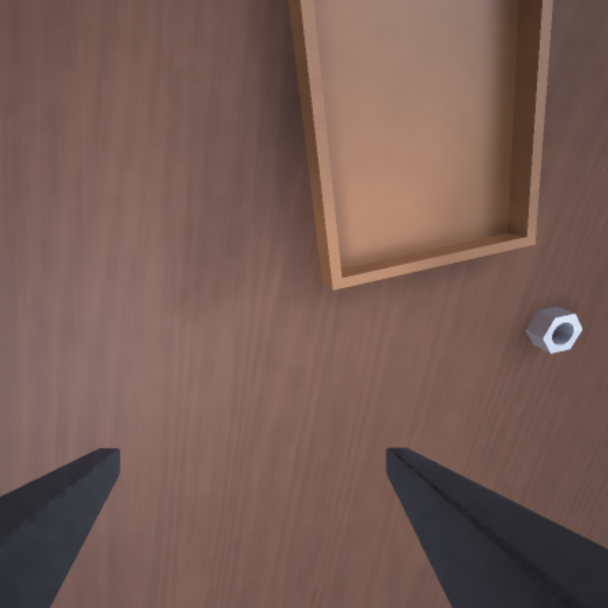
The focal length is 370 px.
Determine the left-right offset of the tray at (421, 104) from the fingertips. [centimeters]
Right: 6.4 cm
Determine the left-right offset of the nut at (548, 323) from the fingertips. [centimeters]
Right: 14.2 cm
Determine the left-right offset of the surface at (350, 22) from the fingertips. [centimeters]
Right: 3.4 cm
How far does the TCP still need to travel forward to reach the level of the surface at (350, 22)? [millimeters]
23 mm
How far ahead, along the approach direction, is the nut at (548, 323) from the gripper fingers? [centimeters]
6.7 cm
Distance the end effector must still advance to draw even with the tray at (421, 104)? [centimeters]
3.5 cm
